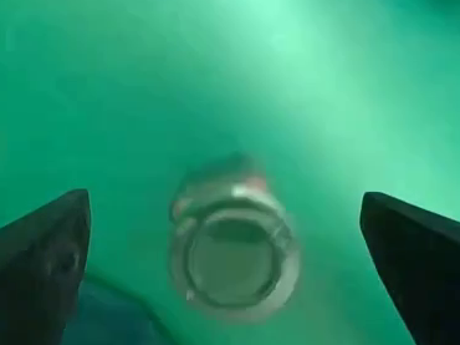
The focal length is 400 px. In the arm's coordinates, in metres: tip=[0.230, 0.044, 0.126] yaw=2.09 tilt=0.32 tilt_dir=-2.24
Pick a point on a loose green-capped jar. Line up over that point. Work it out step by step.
Loose green-capped jar: pixel (233, 250)
Spot straight below the gripper: (234, 190)
Error right in the picture ~ -0.001 m
Error up in the picture ~ -0.020 m
Picture right, in the arm's axes = (cos(yaw), sin(yaw)) = (cos(2.09), sin(2.09)) = (-0.496, 0.868)
Picture up, in the arm's axes = (-sin(yaw), cos(yaw)) = (-0.868, -0.496)
Move = error right * picture right + error up * picture up = -0.001 * (-0.496, 0.868) + (-0.020) * (-0.868, -0.496) = (0.018, 0.009) m
Goal = tip + move = (0.230, 0.044) + (0.018, 0.009) = (0.248, 0.053) m
Distance to move = sqrt(0.018**2 + 0.009**2) = 0.02012 m
Lined up to begin with (within 0.02 m)? 0.02012 >= 0.02, so no
